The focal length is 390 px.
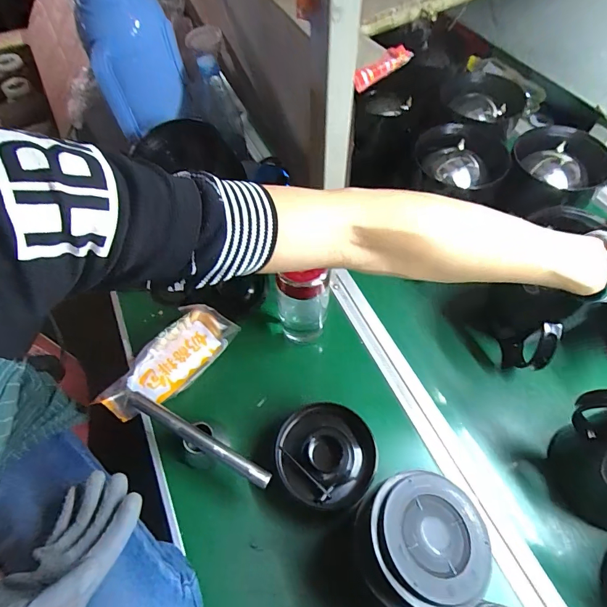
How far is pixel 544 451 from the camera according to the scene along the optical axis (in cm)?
50.2

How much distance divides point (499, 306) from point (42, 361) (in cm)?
71.1

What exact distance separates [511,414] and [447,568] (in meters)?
0.25

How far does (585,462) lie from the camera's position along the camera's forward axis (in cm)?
45.6

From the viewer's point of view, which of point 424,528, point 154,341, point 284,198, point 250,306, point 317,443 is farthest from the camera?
point 250,306

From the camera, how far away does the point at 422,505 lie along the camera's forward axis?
15.35 inches

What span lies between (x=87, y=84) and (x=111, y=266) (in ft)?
1.98

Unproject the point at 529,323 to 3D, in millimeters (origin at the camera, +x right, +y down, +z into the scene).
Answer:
(324, 29, 559)

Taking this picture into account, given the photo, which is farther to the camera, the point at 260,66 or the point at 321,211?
the point at 260,66

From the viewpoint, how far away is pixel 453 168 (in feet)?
1.84

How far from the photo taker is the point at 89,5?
48.8cm

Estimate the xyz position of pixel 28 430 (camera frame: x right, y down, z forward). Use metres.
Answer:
(-0.331, 0.154, 0.471)

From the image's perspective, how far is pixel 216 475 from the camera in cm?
50.5

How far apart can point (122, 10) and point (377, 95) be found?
1.232 feet

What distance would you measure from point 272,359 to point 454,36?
837 millimetres

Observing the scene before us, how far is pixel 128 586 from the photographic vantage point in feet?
1.18

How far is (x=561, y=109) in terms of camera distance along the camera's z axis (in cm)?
88.3

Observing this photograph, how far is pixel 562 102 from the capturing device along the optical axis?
0.87 metres

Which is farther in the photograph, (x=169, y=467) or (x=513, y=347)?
(x=513, y=347)

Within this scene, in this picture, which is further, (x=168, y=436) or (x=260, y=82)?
(x=260, y=82)

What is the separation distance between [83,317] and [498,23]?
1.24 m

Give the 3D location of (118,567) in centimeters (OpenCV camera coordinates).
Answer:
(-17.5, 25.0, 36.9)

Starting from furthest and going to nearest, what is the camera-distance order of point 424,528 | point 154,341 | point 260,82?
1. point 260,82
2. point 154,341
3. point 424,528
